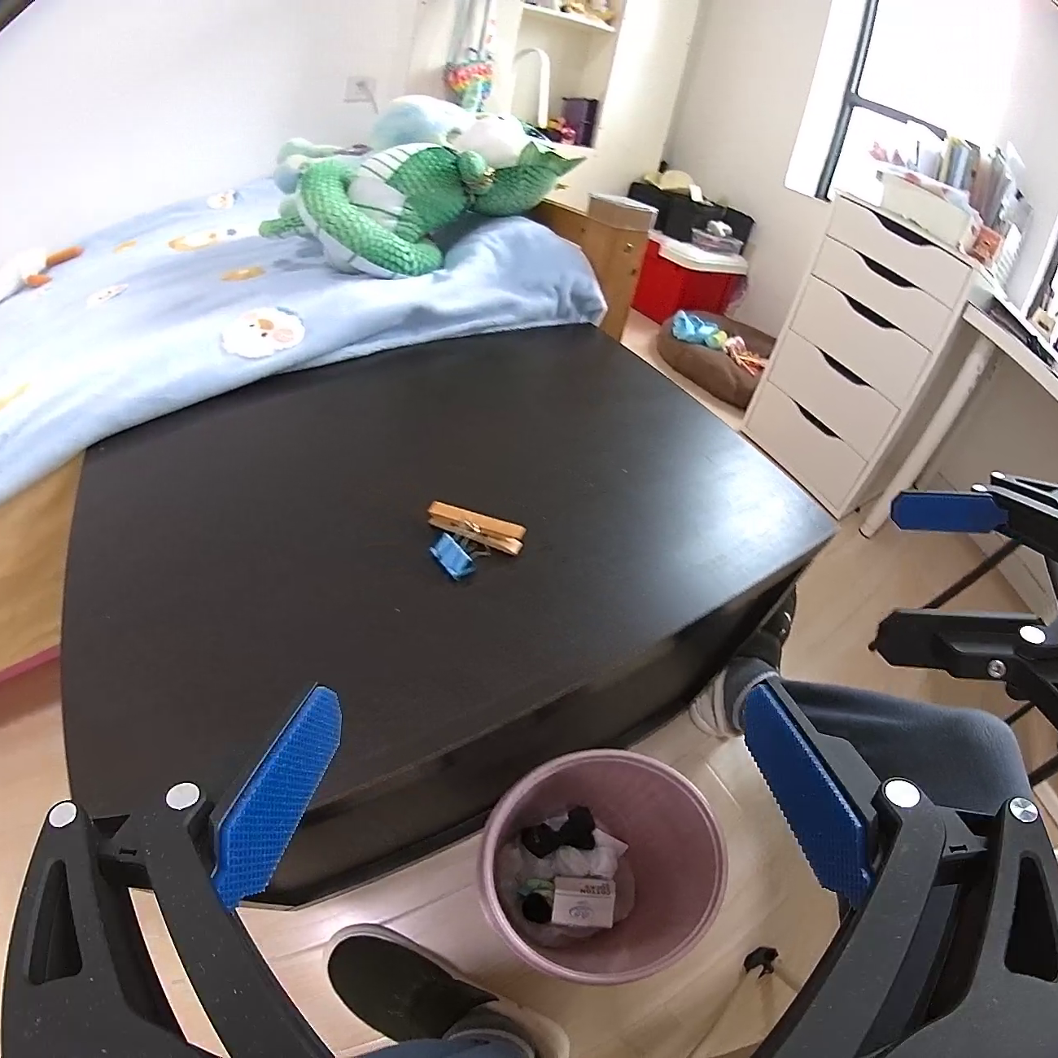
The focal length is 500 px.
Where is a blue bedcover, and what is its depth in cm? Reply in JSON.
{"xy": [177, 306], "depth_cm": 46.7}
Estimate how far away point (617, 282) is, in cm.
56.5
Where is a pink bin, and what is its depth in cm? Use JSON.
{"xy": [638, 798], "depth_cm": 45.2}
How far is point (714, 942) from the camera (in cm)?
45.5
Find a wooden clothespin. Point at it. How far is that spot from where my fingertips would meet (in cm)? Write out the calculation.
Where the fingertips would meet: at (541, 682), depth ≈ 13.1 cm
Wooden clothespin: at (497, 534), depth ≈ 30.9 cm
Forward = object depth − fingertip depth = 30.9 − 13.1 = 17.8 cm
Right of the fingertips ≈ -2.7 cm
Down from the fingertips ≈ -4.5 cm
Straight-line distance = √(forward² + right² + down²) = √(17.8² + (-2.7)² + (-4.5)²) = 18.6 cm
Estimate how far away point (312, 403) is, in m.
0.394
